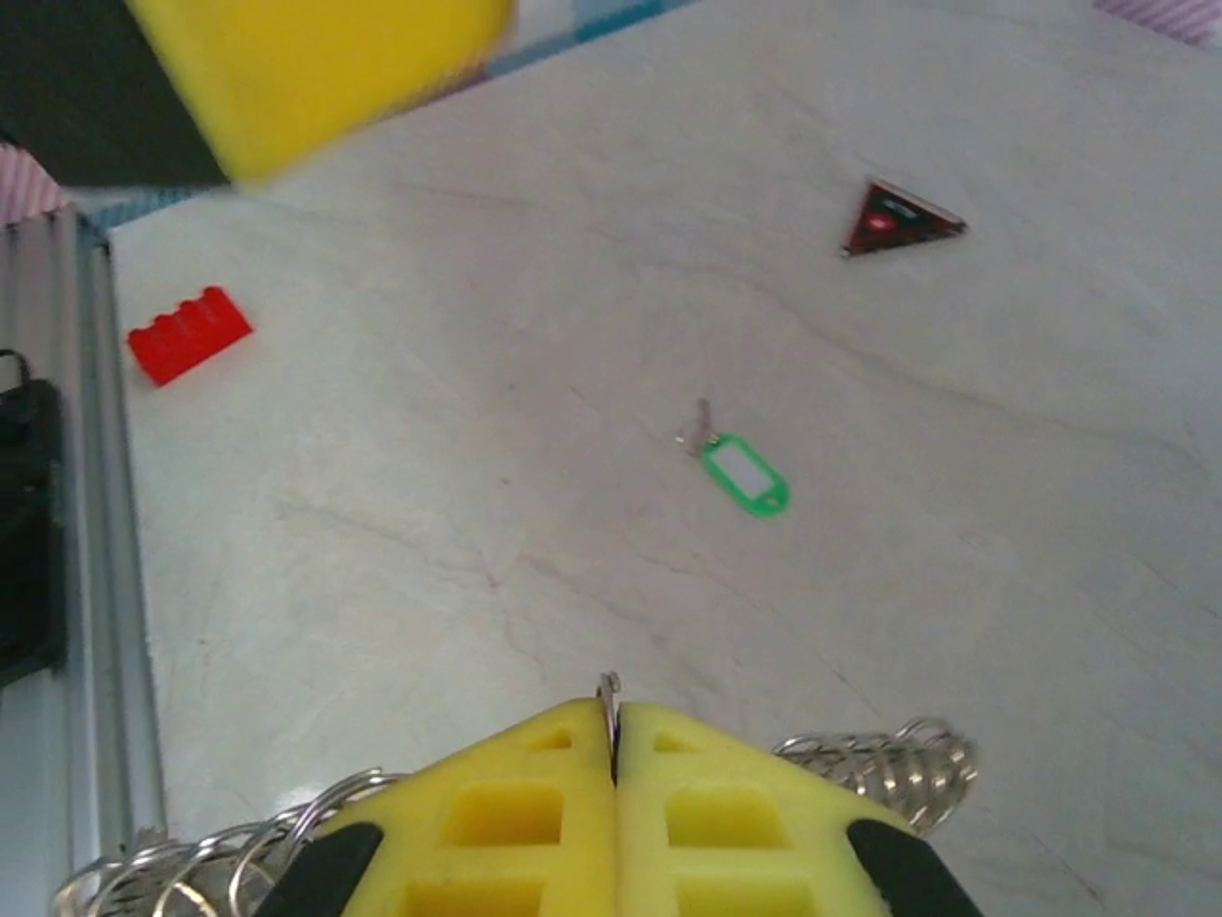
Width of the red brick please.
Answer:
0.033 m
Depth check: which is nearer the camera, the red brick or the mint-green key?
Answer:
the mint-green key
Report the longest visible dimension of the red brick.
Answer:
0.064 m
